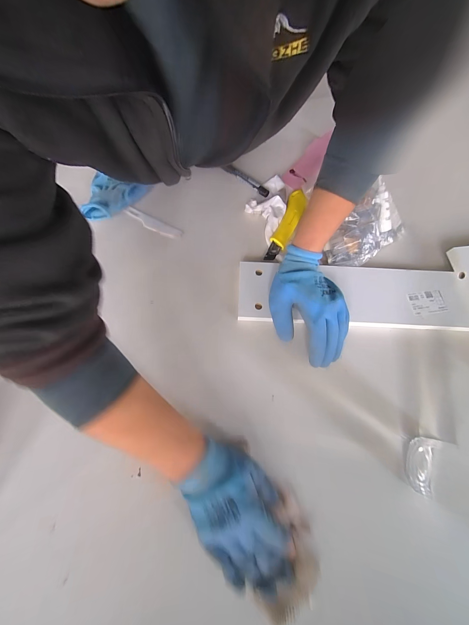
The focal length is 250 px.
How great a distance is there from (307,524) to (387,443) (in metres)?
0.153

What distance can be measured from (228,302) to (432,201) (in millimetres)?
1025

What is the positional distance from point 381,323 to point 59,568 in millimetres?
550

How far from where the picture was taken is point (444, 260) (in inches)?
17.34

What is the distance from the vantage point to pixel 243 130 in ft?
0.729

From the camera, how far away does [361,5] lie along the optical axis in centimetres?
15.1

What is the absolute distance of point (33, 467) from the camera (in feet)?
1.094

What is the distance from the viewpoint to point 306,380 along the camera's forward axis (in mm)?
373

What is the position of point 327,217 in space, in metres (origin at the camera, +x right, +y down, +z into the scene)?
(0.125, -0.128, 0.331)

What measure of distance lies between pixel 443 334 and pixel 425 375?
75mm

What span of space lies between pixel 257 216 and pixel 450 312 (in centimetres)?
36.1

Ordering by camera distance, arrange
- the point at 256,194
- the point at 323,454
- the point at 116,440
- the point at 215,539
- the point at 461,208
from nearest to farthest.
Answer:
the point at 116,440, the point at 215,539, the point at 323,454, the point at 256,194, the point at 461,208

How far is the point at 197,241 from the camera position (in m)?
0.453

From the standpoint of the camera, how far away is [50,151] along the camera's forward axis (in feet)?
0.530

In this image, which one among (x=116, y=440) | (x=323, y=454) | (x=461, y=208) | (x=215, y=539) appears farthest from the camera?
(x=461, y=208)

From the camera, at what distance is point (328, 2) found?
0.506 ft

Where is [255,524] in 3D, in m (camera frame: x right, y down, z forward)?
(0.024, 0.238, 0.279)

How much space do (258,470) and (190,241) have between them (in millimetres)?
375

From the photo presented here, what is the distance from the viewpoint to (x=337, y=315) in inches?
13.66

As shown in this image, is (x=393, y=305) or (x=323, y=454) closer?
(x=323, y=454)

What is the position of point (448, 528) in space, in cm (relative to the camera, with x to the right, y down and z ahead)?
(30.8, 30.9, 35.7)

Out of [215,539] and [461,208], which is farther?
[461,208]
